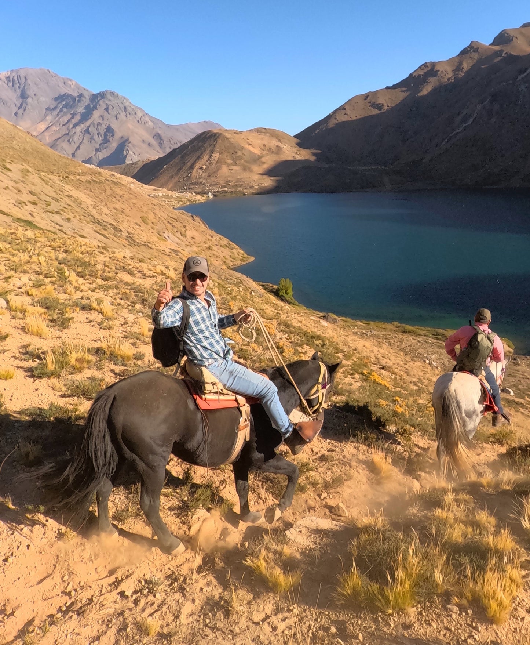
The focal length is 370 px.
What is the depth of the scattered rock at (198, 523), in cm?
431.6
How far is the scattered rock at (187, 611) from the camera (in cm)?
304.9
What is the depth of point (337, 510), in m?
4.723
